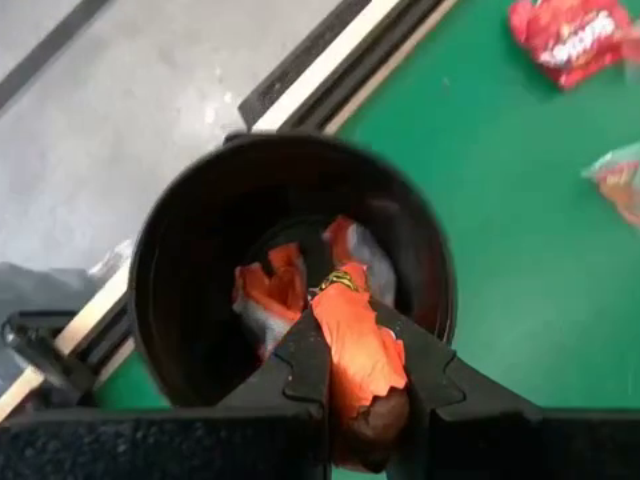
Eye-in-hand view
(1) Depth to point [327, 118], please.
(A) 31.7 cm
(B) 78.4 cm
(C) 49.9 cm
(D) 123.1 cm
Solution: (A)
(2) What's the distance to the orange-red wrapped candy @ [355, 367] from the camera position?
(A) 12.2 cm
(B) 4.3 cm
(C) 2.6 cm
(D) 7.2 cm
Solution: (D)
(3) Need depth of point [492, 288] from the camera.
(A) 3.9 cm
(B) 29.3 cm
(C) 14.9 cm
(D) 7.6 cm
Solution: (B)
